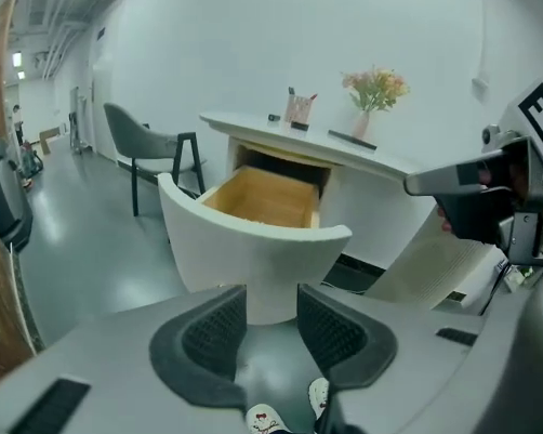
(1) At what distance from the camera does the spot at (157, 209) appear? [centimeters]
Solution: Somewhere near 121.0 cm.
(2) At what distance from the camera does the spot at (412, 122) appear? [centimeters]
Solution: Somewhere near 55.0 cm.
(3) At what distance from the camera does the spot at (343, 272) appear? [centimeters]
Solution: Somewhere near 107.0 cm.
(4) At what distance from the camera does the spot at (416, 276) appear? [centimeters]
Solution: Somewhere near 53.6 cm.
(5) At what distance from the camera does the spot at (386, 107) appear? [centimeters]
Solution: Somewhere near 47.8 cm.
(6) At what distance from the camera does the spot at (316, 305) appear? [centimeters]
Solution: Somewhere near 9.0 cm.
